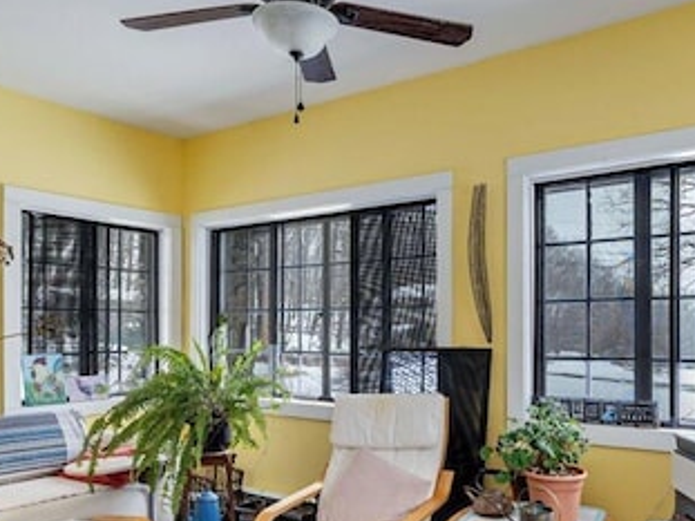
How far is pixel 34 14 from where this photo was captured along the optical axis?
10.6ft

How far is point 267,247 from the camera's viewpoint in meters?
4.56

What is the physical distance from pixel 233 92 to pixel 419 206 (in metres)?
1.37

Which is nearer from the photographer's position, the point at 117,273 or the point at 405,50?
the point at 405,50

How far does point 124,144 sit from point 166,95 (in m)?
0.70

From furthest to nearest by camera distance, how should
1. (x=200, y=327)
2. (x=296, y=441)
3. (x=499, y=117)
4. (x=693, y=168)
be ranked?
(x=200, y=327)
(x=296, y=441)
(x=499, y=117)
(x=693, y=168)

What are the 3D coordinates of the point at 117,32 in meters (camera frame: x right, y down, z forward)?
(-1.10, -1.10, 3.37)

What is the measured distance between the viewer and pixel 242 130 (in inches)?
182

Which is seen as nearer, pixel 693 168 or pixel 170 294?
pixel 693 168

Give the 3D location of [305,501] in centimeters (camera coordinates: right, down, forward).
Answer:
(-21, 125, 310)

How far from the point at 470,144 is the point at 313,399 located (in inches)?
77.1

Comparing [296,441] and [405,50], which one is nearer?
[405,50]

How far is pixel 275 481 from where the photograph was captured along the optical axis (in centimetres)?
413

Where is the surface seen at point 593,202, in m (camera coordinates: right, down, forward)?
(1.27, -0.29, 3.04)

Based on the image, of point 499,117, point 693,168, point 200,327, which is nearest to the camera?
point 693,168

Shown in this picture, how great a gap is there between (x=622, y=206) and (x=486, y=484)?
158cm

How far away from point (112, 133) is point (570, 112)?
3.11 meters

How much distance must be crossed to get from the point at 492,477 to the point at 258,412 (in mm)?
1324

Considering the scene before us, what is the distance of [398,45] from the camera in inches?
129

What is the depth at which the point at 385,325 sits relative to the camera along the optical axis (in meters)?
3.83

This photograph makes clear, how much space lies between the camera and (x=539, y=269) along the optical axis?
317cm

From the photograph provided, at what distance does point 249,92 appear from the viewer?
406cm

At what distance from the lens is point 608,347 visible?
114 inches
